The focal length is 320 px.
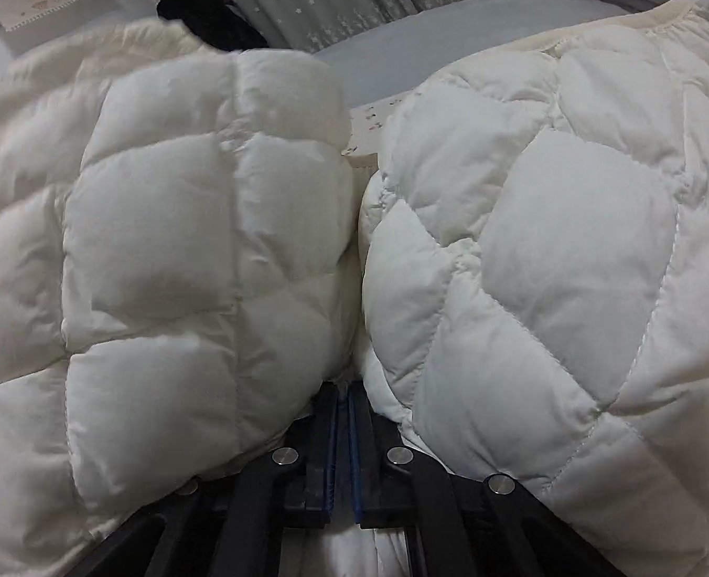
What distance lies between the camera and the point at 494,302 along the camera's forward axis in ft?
0.209

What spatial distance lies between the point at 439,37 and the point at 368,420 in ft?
2.195

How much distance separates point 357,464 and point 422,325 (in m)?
0.038

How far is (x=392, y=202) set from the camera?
0.091 meters

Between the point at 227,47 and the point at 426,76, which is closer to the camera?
the point at 426,76

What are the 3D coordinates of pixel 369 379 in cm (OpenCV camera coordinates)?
(0.5, 2.7, 9.5)

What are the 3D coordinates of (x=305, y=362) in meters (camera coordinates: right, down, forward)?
(-0.013, 0.020, 0.085)

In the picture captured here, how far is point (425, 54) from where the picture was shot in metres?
0.426

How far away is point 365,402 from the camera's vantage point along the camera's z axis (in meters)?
0.092

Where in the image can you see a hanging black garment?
(207, 16)

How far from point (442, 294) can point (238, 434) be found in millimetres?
59

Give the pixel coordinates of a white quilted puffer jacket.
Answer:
(527, 269)

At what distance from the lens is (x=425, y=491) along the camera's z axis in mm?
58

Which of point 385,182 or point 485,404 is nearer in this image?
point 485,404

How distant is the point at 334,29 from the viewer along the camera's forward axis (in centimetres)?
152.5

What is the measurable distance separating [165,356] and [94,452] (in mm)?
26

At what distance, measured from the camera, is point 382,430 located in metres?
0.082

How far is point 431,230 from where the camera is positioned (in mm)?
76

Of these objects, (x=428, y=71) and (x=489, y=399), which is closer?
(x=489, y=399)
